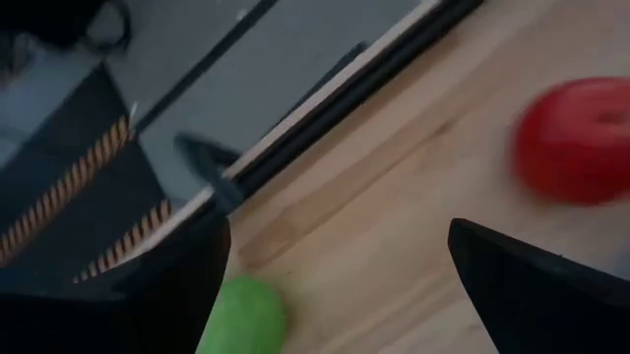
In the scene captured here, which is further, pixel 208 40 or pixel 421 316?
pixel 208 40

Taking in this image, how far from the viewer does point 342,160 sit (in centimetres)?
30.8

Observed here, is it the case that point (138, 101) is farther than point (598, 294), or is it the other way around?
point (138, 101)

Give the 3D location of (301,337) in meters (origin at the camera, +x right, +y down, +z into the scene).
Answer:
(-0.014, 0.146, 0.292)

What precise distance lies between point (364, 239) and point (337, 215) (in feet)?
0.11

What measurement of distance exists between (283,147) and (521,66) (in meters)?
0.22

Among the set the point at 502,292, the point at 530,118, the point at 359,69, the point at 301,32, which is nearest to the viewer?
the point at 502,292

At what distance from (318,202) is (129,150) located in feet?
5.04

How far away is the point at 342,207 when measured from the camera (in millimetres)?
298

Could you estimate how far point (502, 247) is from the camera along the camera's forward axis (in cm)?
8.3

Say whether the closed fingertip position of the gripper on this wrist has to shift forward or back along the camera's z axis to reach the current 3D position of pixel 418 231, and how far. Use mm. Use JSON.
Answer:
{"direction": "forward", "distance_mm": 162}

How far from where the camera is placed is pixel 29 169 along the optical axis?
69.96 inches

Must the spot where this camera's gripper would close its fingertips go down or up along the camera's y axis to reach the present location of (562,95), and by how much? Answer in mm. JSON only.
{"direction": "up", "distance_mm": 71}

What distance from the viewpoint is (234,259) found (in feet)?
1.08

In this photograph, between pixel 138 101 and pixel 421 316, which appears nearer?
pixel 421 316

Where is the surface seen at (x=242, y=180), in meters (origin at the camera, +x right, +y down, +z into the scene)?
(-0.076, 0.001, 0.324)

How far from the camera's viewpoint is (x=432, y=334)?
0.26 meters

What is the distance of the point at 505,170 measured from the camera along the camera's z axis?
256 mm

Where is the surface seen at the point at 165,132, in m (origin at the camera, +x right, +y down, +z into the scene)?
(-0.703, -0.218, 1.473)

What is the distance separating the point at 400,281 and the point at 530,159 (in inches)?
5.38

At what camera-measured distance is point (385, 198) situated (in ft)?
0.94

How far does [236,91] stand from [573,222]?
4.354 ft

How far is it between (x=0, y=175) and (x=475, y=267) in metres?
2.60

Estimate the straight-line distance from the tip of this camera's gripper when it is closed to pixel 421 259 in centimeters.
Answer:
18.2

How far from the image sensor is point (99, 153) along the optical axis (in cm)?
160.5

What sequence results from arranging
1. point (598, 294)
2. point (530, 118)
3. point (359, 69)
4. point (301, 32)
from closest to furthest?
point (598, 294), point (530, 118), point (359, 69), point (301, 32)

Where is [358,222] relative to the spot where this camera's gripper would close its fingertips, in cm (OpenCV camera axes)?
(2.8, 2.1, 18.1)
